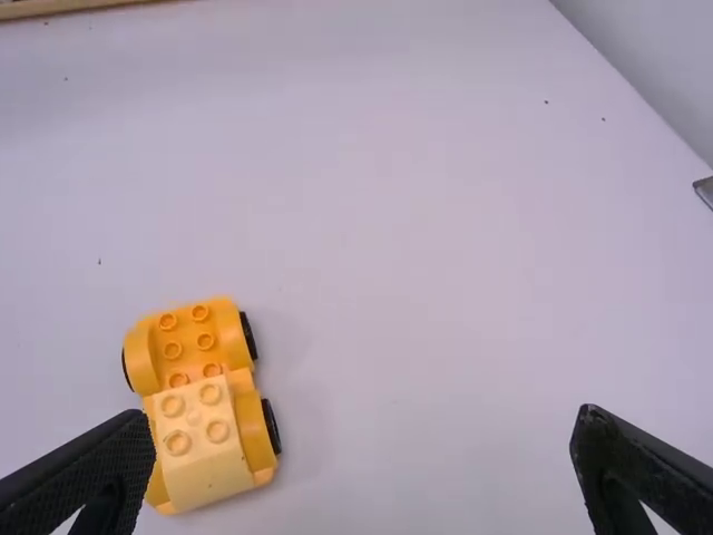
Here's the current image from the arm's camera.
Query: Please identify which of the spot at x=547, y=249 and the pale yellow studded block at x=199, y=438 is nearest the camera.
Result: Closer: the pale yellow studded block at x=199, y=438
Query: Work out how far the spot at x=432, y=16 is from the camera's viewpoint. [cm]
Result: The camera is 40.2 cm from the spot at x=432, y=16.
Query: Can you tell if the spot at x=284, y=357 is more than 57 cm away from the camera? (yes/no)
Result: No.
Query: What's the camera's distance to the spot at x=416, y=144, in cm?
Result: I'd estimate 32.2 cm.
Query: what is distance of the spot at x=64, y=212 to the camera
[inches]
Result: It's about 10.7 in away.
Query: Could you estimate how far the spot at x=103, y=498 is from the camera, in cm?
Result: I'd say 8.2 cm.
